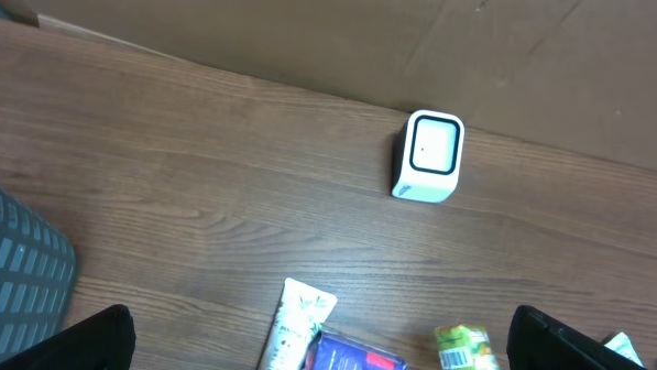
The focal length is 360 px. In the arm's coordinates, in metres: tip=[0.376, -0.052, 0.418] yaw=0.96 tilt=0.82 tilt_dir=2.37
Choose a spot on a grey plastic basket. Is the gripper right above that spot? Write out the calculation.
Grey plastic basket: pixel (19, 259)
Going straight down, the gripper lands at: (262, 327)
Error right in the image ≈ -0.234 m
Error up in the image ≈ 0.057 m
Image right, in the arm's axes = (cos(yaw), sin(yaw)) = (cos(0.96), sin(0.96)) = (0.574, 0.819)
Image up, in the arm's axes = (-sin(yaw), cos(yaw)) = (-0.819, 0.574)
Move = error right × image right + error up × image up = -0.234 × (0.574, 0.819) + 0.057 × (-0.819, 0.574) = (-0.181, -0.159) m
Goal = tip + move = (0.376, -0.052) + (-0.181, -0.159) = (0.195, -0.211) m
Length of the move = √((-0.181)² + (-0.159)²) = 0.241 m
Lined up (within 0.02 m)? 0.241 ≥ 0.02, so no
